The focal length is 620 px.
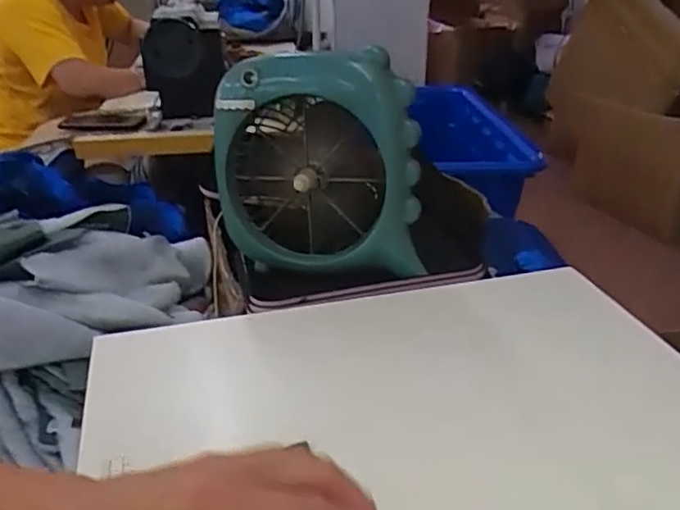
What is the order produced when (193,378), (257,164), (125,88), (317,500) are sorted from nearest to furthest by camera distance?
1. (317,500)
2. (193,378)
3. (257,164)
4. (125,88)

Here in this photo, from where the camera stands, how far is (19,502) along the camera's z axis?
305 mm

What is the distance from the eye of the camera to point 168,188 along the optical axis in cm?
155.5

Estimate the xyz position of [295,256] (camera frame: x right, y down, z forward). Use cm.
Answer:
(-5.3, 0.1, 74.0)

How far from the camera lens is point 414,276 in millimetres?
714

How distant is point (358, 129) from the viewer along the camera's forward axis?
675 millimetres

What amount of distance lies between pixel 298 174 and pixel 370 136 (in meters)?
0.090

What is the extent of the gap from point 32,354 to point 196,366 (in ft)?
0.628

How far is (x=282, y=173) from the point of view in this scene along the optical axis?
709 millimetres

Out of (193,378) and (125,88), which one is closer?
(193,378)

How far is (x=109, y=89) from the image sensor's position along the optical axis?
1505 mm

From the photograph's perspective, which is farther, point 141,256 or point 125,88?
point 125,88

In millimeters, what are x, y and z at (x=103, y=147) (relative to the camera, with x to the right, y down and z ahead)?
(-528, -240, 1391)

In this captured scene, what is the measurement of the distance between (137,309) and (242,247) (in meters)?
0.173

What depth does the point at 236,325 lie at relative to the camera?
0.627 metres

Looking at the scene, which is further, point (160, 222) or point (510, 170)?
point (510, 170)

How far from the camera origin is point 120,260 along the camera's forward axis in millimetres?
873

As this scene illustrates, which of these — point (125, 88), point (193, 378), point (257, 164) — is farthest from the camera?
point (125, 88)

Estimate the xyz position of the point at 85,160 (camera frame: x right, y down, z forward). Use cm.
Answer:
(-53.3, -19.8, 130.4)

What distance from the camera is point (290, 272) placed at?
750mm

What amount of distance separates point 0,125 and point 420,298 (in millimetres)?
1414

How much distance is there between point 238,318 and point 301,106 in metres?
0.263

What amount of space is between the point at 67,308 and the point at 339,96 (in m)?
0.420
